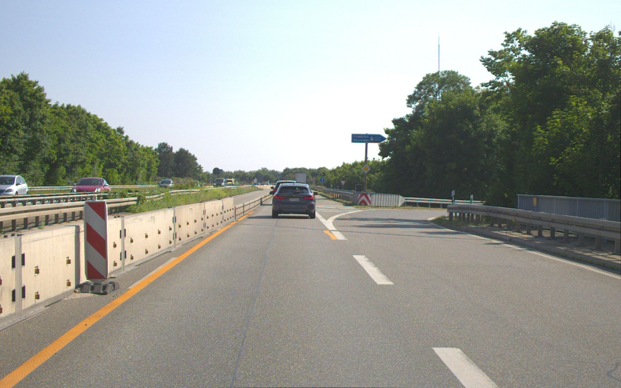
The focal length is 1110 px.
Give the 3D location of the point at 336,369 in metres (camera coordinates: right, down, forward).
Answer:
(0.22, 1.42, 8.83)

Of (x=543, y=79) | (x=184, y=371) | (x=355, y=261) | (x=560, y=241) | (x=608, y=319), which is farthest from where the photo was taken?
(x=543, y=79)

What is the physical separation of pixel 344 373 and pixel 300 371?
0.35 m

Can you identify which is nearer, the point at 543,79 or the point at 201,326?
the point at 201,326

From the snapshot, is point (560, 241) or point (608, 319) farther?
point (560, 241)

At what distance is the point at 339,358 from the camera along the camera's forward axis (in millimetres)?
9290

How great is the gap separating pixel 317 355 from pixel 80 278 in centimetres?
534

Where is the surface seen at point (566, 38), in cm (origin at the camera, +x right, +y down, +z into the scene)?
(992, -577, 4254)

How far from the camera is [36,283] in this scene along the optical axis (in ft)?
39.0

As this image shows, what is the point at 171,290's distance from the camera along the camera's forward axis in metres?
14.8

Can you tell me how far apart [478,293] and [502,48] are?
3910 cm

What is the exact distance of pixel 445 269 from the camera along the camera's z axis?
61.0 feet

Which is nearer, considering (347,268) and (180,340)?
(180,340)

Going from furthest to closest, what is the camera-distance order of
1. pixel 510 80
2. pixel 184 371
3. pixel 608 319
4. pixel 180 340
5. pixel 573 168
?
pixel 510 80 > pixel 573 168 > pixel 608 319 > pixel 180 340 > pixel 184 371

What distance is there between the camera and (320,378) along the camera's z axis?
27.6 feet

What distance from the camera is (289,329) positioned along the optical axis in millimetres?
11067

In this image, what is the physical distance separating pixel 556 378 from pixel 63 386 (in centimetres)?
372

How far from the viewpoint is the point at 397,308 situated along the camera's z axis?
42.6 ft

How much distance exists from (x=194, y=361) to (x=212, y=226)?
19.8m

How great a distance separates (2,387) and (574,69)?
3128 centimetres

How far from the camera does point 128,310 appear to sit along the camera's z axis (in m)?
12.5

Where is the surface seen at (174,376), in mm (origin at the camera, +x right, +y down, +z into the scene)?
(-1024, 1412, 8463)

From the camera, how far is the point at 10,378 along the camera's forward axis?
8.39 metres
